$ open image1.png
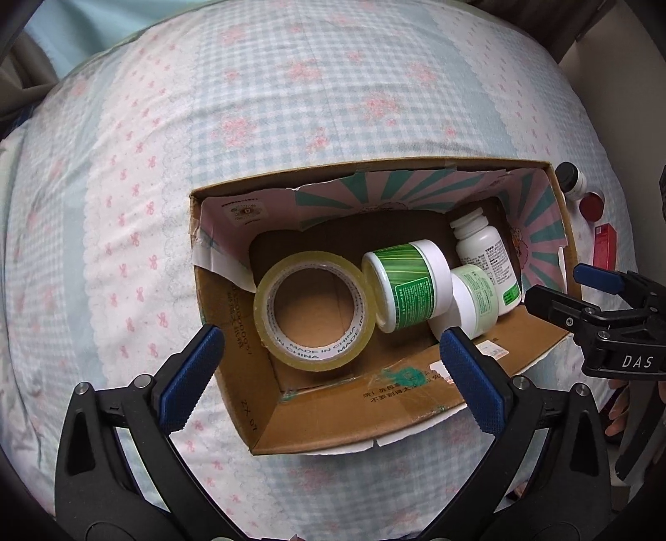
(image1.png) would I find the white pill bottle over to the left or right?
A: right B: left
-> A
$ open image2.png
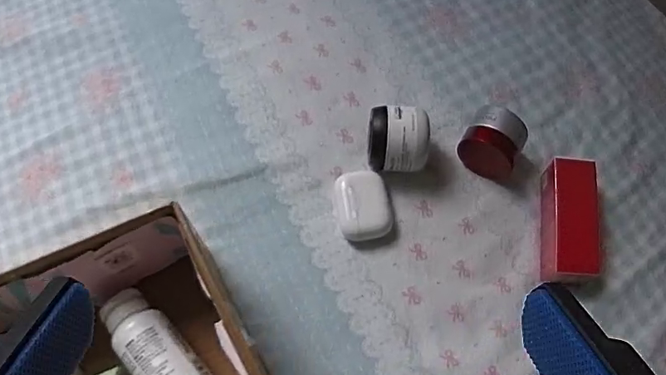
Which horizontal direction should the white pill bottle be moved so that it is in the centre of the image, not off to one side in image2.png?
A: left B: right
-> B
